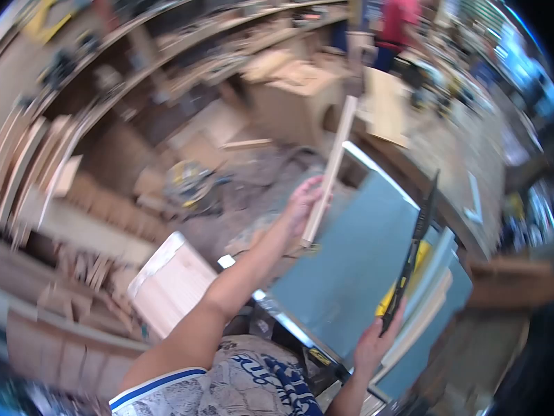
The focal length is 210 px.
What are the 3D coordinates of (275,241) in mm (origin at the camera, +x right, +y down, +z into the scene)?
(-2, 69, 429)

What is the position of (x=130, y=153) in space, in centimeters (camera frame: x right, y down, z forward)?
(-88.7, -34.6, 104.8)

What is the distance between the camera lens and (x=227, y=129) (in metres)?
1.75

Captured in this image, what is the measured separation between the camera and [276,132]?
163.9 cm

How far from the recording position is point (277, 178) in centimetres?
170.9

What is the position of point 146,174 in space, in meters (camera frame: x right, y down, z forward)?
(-0.871, -0.237, 1.231)

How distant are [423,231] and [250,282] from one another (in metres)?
0.36

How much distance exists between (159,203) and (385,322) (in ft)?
4.78

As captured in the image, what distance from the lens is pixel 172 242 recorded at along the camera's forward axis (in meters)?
1.10

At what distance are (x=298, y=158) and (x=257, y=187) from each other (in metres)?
0.44

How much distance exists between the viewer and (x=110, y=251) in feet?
3.36

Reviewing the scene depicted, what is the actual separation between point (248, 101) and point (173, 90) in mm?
661

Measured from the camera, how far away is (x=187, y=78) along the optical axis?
42.11 inches

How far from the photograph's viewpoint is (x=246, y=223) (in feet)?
5.37

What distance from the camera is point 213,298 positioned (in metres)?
0.36

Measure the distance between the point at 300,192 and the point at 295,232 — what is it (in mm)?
90

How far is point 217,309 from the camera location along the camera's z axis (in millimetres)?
356

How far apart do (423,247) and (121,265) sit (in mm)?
1729
